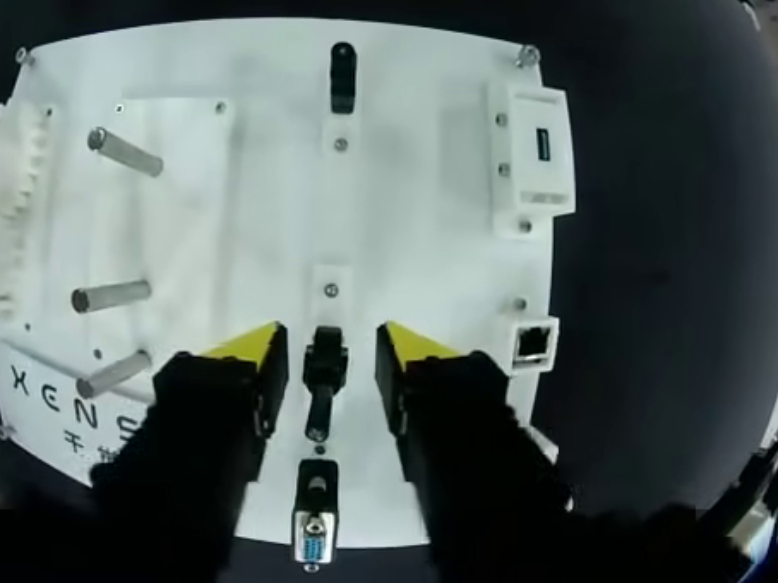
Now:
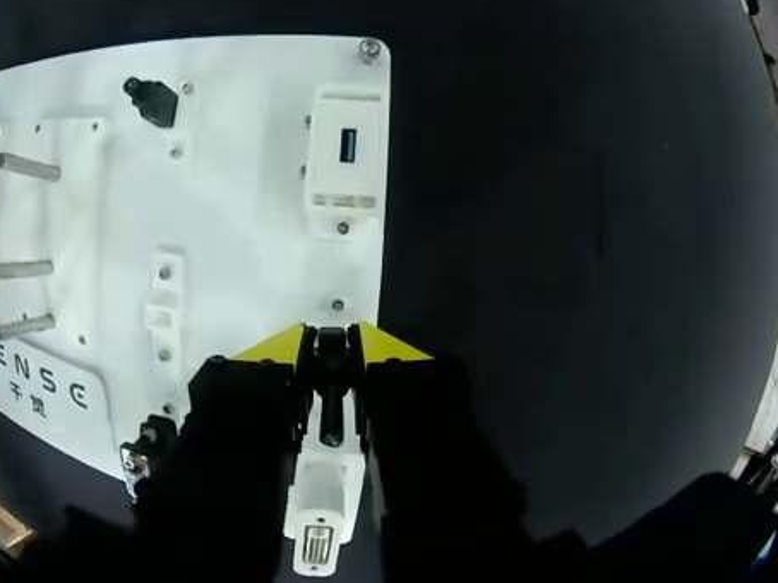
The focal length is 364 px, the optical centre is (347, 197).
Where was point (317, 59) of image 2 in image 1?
[479, 58]
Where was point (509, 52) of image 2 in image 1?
[617, 68]
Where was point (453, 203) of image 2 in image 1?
[595, 200]
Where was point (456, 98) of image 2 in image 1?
[588, 107]
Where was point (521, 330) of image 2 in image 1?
[640, 311]
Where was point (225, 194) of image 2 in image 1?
[402, 192]
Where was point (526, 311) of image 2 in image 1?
[643, 294]
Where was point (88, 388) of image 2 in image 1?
hidden
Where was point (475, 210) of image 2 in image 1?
[610, 206]
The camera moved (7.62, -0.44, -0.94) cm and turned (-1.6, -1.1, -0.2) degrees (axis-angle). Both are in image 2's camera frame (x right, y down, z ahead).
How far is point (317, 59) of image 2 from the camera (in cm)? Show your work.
Match in image 1: (479, 58)
Lens distortion: too large to triangulate
Estimated depth ~ 15.5 cm
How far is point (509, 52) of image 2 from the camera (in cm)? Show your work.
Match in image 1: (617, 68)
Lens distortion: too large to triangulate
Estimated depth ~ 16.0 cm
